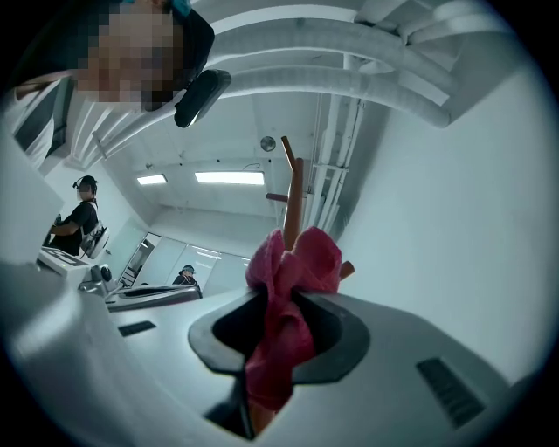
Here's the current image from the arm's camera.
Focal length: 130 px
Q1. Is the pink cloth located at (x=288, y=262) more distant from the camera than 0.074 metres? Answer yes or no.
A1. Yes.

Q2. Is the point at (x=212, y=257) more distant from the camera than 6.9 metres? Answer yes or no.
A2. No.

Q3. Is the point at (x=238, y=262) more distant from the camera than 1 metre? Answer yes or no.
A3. Yes.

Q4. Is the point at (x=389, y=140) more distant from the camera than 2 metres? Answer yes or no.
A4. No.

